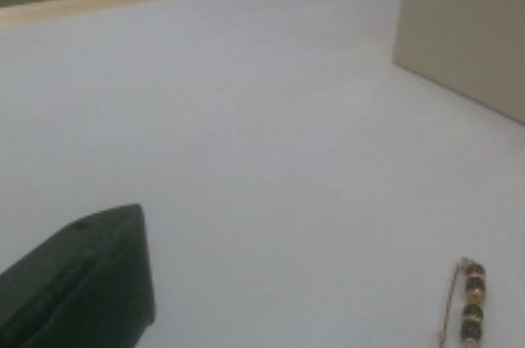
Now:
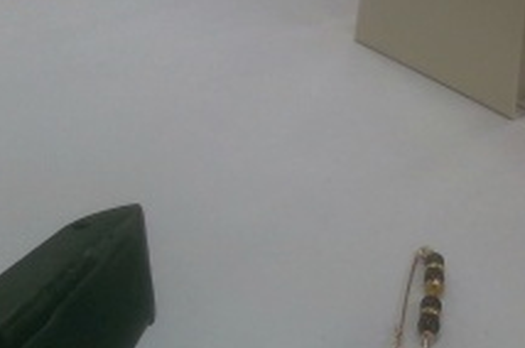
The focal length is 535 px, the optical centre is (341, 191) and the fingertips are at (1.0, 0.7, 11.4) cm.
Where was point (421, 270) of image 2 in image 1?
[462, 279]
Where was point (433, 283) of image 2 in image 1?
[474, 292]
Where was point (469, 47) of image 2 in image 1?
[506, 67]
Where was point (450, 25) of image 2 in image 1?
[487, 46]
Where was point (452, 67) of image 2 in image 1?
[489, 86]
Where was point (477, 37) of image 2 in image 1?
[513, 57]
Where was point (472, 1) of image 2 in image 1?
[508, 22]
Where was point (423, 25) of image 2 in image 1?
[460, 47]
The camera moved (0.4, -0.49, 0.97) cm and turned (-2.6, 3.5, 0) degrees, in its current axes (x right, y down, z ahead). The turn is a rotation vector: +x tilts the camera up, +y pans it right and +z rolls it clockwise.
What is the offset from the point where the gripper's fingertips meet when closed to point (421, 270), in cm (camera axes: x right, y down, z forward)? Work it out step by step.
Same point in image 1: (462, 279)
Lens distortion: small, but the shift is too small to rely on once the turn is undone
Depth: about 21.0 cm
Right of the camera = (x - centre x) * depth / focal length = (421 - 341) * 21.0 / 535 = 3.1 cm
Down from the camera = (y - centre y) * depth / focal length = (270 - 191) * 21.0 / 535 = 3.1 cm
Offset = (right, down, depth) - fingertips = (3.1, 3.1, 21.0) - (1.0, 0.7, 11.4) = (2.1, 2.4, 9.6) cm
Between the fingers? no
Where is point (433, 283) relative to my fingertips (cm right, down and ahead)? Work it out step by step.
Same point in image 1: (474, 292)
Lens distortion: small
With the camera's turn undone = (474, 292) rotated by (2.6, -3.5, 0) degrees = (439, 266)
Disparity in y = 266 - 283 = -17 px
Pixels from centre = 266 - 191 = 75 px
Depth = (focal length * move down - pixels from centre * move ahead) / disparity = (535 * (-0.49) - 75 * 0.97) / (-17) = (-262.15 - 72.75) / (-17) = -334.9 / (-17) = 19.7 cm
Right of the camera = (x - centre x) * depth / focal length = (433 - 341) * 19.7 / 535 = 3.4 cm
Down from the camera = (y - centre y) * depth / focal length = (283 - 191) * 19.7 / 535 = 3.4 cm
Offset = (right, down, depth) - fingertips = (3.4, 3.4, 19.7) - (1.0, 0.7, 11.4) = (2.4, 2.7, 8.3) cm
Between the fingers? no
